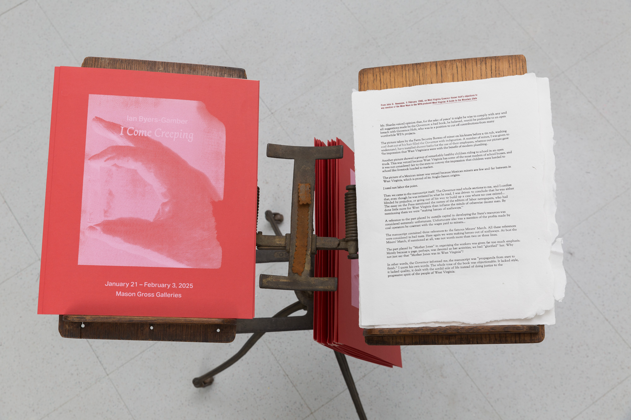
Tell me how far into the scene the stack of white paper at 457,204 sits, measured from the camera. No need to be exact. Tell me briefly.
Roughly 64 cm from the viewpoint.
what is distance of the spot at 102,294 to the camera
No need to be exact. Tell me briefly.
Maybe 64 cm.
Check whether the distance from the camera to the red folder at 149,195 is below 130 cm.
Yep
